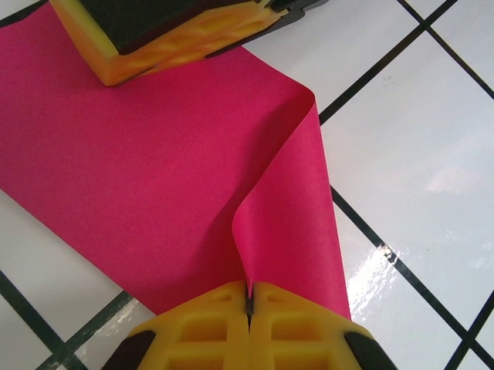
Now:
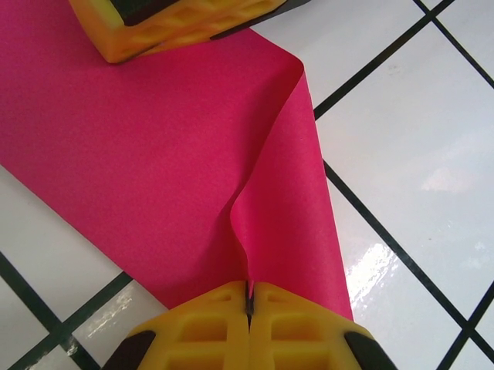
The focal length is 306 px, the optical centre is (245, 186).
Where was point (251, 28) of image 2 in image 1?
[244, 46]
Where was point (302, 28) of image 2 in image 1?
[296, 42]
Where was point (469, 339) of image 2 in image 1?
[470, 349]
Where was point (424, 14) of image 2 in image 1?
[418, 23]
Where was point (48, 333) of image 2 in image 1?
[50, 354]
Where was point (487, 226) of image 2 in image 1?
[486, 234]
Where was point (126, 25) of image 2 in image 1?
[121, 54]
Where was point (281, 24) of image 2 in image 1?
[275, 39]
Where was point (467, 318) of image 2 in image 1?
[467, 329]
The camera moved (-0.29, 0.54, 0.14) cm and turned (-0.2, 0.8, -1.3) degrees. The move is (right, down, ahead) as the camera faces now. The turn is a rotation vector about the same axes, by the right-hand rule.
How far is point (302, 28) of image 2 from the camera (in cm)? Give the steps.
Match in image 1: (296, 42)
Lens distortion: small
Without the rotation = (296, 42) rotated by (0.2, -0.8, 1.3) degrees = (295, 42)
Disparity in y = 42 - 28 = 14 px
Pixels from centre = 42 - 186 = -144 px
Depth = (focal length * move down - pixels from centre * move ahead) / disparity = (306 * 0.54 - (-144) * 0.14) / 14 = (165.24 - (-20.16)) / 14 = 185.4 / 14 = 13.2 cm
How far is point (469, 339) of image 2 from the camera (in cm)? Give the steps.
Match in image 1: (470, 349)
Lens distortion: small
Without the rotation = (470, 349) rotated by (0.2, -0.8, 1.3) degrees = (459, 351)
Disparity in y = 351 - 339 = 12 px
Pixels from centre = 351 - 186 = 165 px
Depth = (focal length * move down - pixels from centre * move ahead) / disparity = (306 * 0.54 - 165 * 0.14) / 12 = (165.24 - 23.1) / 12 = 142.14 / 12 = 11.8 cm
